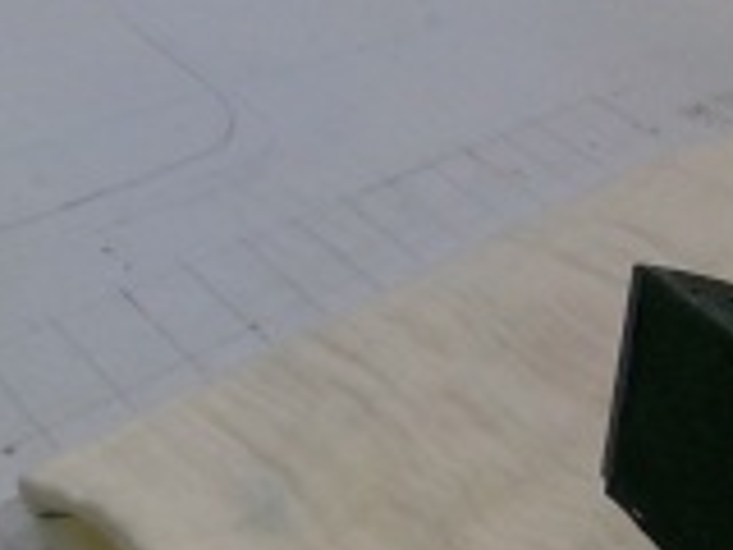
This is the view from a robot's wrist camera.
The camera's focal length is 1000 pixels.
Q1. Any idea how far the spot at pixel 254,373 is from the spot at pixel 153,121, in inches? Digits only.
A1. 4.7

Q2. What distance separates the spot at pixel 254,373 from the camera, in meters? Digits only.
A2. 0.192

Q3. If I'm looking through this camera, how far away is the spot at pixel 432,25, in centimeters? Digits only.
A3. 40.0

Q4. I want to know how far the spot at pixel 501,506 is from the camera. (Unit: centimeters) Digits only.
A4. 18.3

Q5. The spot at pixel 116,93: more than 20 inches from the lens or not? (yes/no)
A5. no

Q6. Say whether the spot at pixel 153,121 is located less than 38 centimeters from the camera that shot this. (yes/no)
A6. yes

